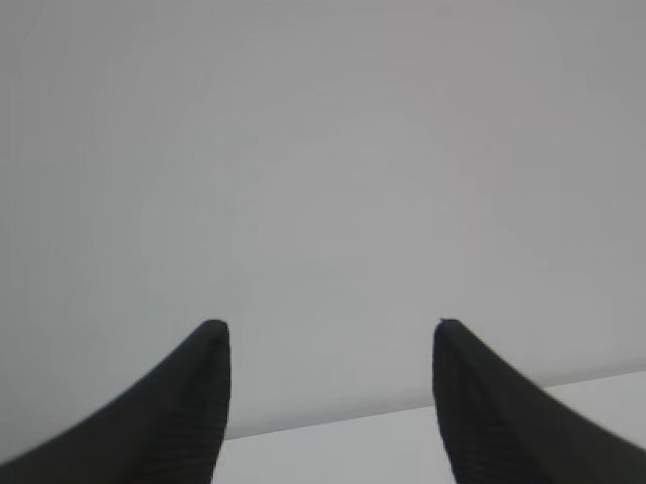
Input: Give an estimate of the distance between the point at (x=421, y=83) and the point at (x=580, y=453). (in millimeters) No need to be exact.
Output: around 478 millimetres
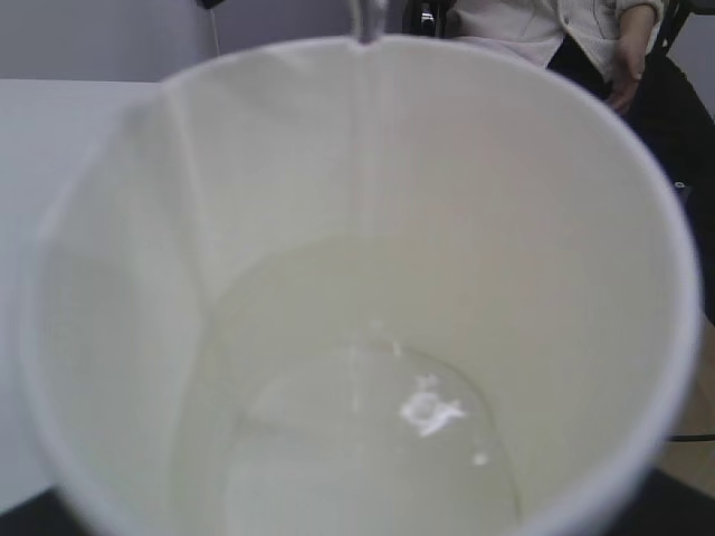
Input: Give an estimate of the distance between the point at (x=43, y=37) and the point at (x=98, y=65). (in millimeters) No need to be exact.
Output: around 132 millimetres
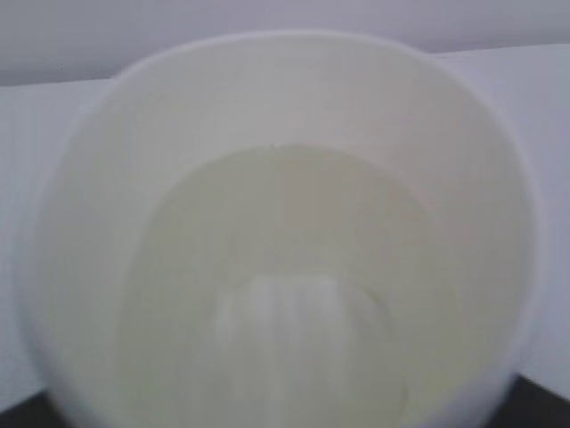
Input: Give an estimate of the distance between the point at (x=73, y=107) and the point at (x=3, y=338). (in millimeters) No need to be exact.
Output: around 172 millimetres
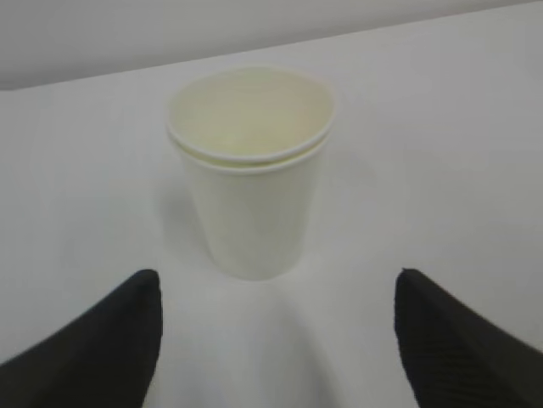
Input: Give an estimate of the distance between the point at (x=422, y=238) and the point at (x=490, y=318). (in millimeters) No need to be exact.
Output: around 52 millimetres
